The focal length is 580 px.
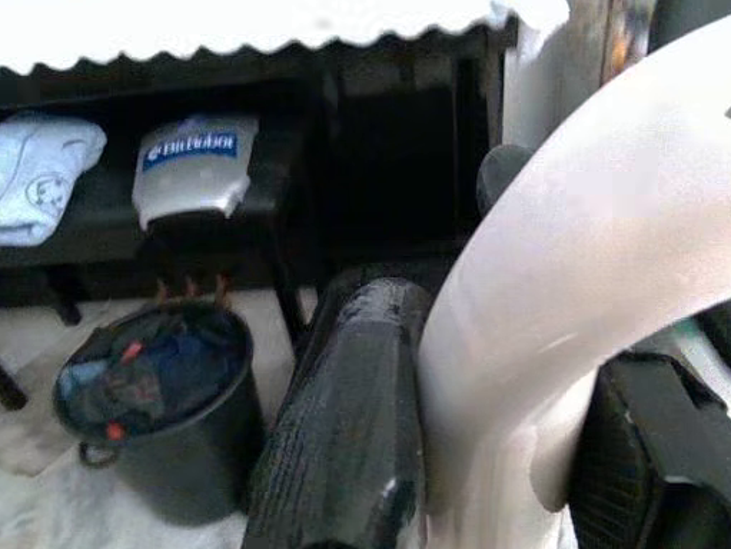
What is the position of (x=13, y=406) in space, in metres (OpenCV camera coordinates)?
(-0.716, 0.269, 1.191)

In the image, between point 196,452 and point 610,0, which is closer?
point 196,452

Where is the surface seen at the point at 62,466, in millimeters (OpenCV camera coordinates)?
(-554, 351, 1065)

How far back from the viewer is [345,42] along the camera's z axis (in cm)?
74.0

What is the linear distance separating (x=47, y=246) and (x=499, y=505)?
95.7cm

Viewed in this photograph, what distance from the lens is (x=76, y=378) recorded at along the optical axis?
2.840ft

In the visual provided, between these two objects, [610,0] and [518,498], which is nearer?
[518,498]

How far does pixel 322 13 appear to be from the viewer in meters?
0.724

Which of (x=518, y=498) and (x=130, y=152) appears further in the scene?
(x=130, y=152)

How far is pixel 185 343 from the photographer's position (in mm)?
895

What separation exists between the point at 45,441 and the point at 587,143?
127.9 centimetres

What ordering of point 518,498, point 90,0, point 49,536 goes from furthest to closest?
point 49,536 > point 90,0 > point 518,498

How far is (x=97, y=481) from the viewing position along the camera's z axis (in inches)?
40.57

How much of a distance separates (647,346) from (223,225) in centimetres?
80.1

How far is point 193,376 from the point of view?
85.6cm

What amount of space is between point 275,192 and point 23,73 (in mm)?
374

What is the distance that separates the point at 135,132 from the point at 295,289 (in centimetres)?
37.3

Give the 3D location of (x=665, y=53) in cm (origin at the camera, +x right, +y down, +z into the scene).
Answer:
(3.3, -2.4, 6.1)

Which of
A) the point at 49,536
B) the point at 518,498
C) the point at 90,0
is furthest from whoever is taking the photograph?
the point at 49,536

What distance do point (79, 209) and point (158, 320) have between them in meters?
0.204

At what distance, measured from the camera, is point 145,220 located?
810mm

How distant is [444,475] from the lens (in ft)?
0.232

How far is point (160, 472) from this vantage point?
0.830 m
